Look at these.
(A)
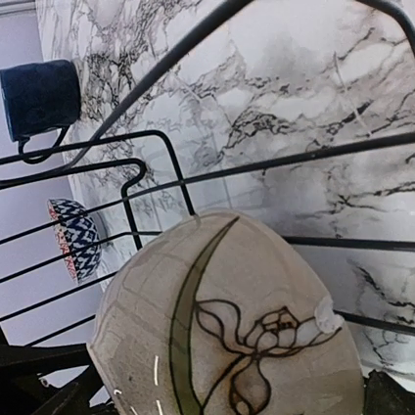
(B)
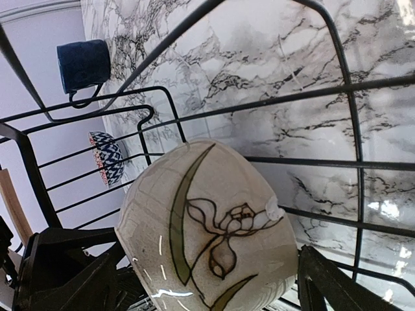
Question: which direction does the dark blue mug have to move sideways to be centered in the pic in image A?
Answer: right

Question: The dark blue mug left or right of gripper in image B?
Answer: left

